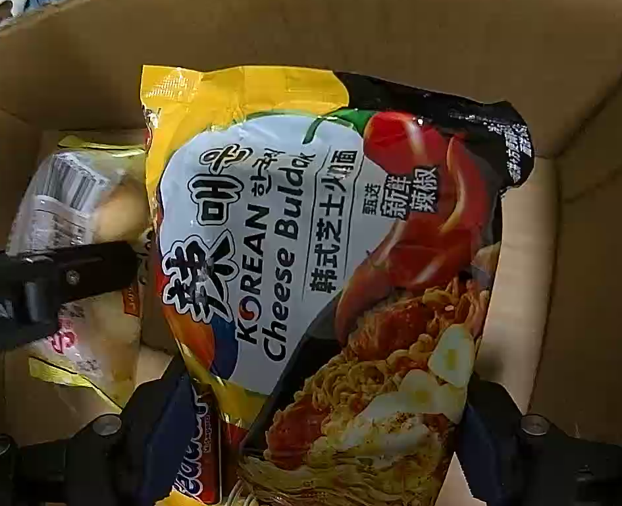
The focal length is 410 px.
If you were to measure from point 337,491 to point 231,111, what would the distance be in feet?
0.319

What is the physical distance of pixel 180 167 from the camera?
90 millimetres

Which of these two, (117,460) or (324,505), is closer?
(117,460)

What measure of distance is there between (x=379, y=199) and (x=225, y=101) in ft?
0.139

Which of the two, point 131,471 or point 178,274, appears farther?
point 178,274

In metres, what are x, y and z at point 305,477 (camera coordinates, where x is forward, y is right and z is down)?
(0.093, -0.002, 0.057)

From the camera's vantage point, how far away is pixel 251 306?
0.088 metres

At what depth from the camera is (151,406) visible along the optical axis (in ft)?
0.269

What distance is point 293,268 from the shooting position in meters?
0.085

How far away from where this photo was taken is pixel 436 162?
0.078 metres

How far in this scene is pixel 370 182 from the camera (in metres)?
0.081

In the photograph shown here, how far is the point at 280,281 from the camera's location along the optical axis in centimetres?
8.6

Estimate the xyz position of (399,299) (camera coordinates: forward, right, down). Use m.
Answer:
(0.083, 0.018, 0.010)

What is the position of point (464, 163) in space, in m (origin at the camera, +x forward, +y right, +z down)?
(0.077, 0.031, -0.018)

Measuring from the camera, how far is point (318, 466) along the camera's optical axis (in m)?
0.092

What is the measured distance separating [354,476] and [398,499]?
1.4 centimetres

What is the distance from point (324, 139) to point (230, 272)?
0.115 feet

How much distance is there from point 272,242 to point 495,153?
0.050 meters

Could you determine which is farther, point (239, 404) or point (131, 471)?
point (239, 404)

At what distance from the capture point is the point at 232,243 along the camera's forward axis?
0.087 metres

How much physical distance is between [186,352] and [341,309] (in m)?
0.040
